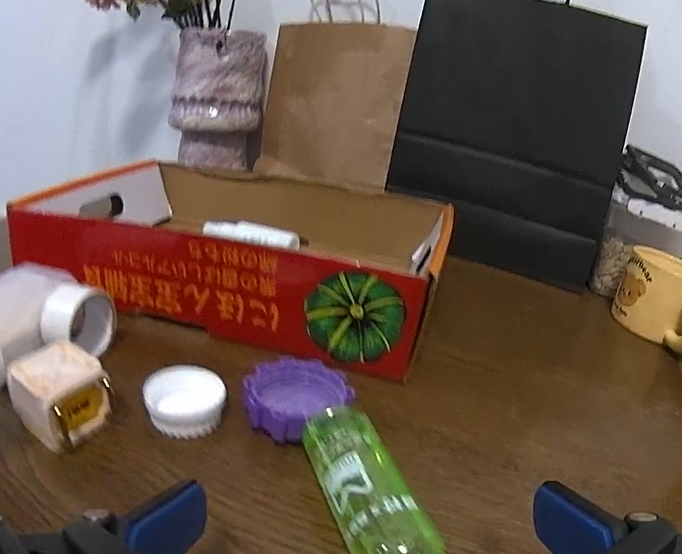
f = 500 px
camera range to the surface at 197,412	22.7 cm
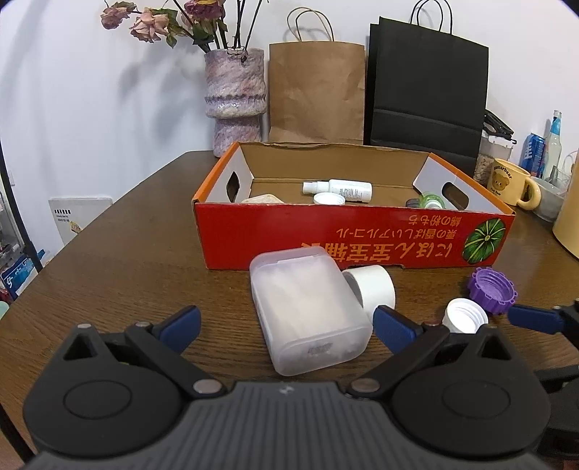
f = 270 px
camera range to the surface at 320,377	15.9 cm
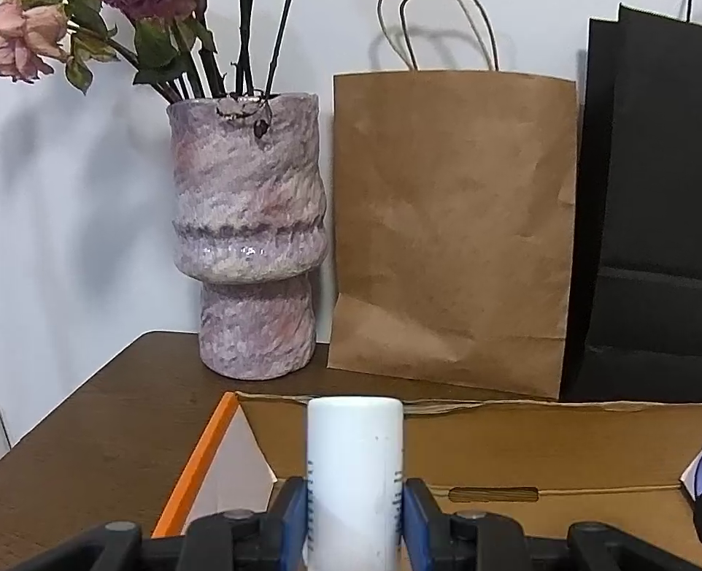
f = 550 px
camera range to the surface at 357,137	46.3 cm
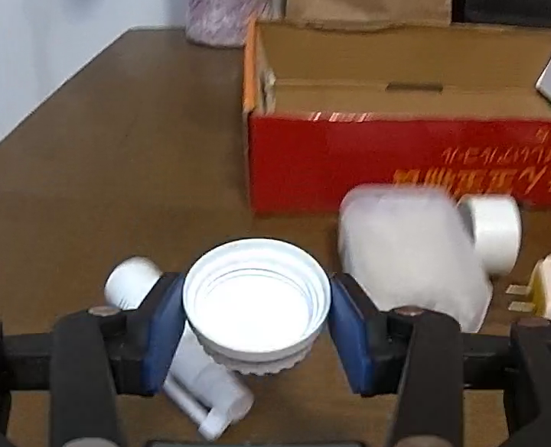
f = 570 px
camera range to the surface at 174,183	39.9 cm
